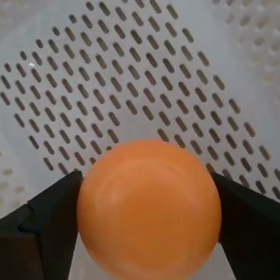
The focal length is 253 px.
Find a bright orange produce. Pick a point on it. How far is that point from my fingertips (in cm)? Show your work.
Where the fingertips would meet: pixel (149, 186), depth ≈ 11.0 cm
Bright orange produce: pixel (148, 208), depth ≈ 6.9 cm
Forward = object depth − fingertip depth = 6.9 − 11.0 = -4.1 cm
Right of the fingertips ≈ -0.4 cm
Down from the fingertips ≈ -0.1 cm
Straight-line distance = √(forward² + right² + down²) = √((-4.1)² + (-0.4)² + (-0.1)²) = 4.1 cm
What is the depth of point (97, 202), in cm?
7.2
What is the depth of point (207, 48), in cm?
12.4
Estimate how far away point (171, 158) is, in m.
0.075
